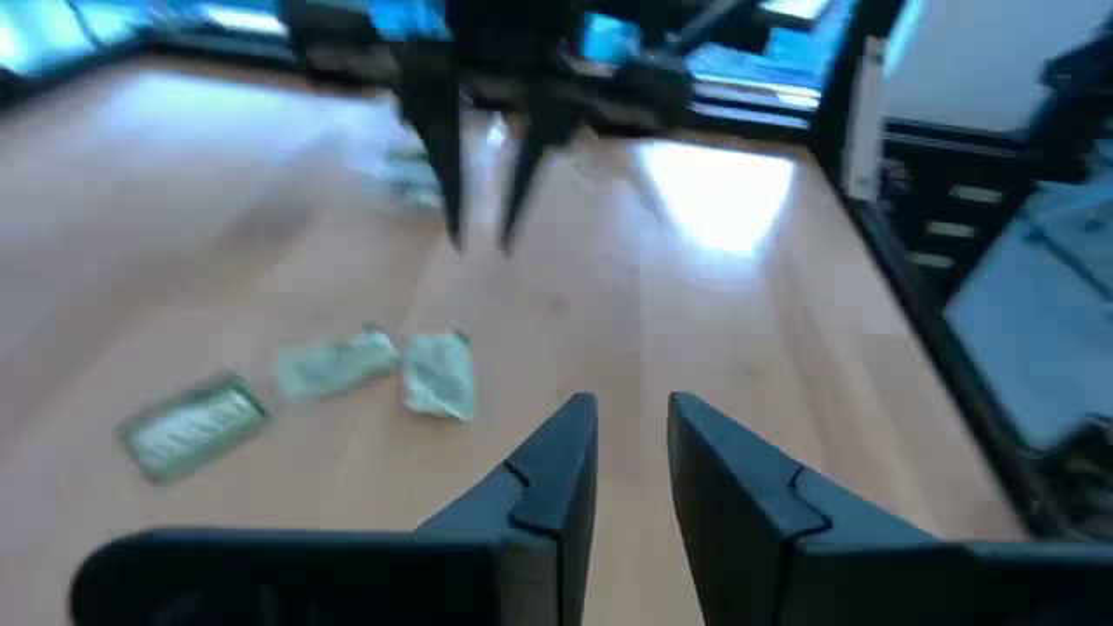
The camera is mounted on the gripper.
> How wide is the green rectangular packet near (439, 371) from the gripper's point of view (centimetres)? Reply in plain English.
I'd put it at 3.6 centimeters.
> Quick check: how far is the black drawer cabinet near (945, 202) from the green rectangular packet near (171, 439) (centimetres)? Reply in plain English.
Roughly 71.5 centimeters.
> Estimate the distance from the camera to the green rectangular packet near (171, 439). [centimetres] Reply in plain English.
About 25.5 centimeters from the camera.
